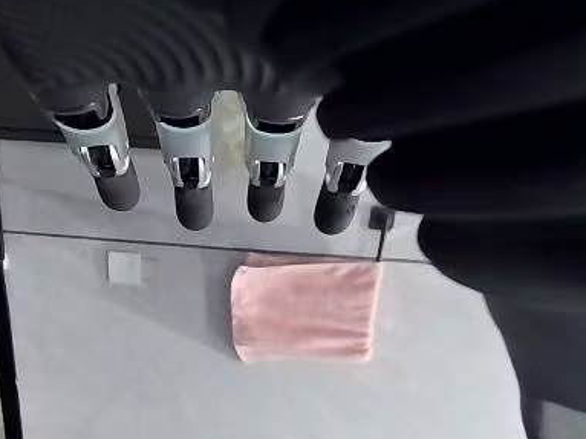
Is the pink cloth at (305, 312) more than 200 mm wide, edge to edge?
yes

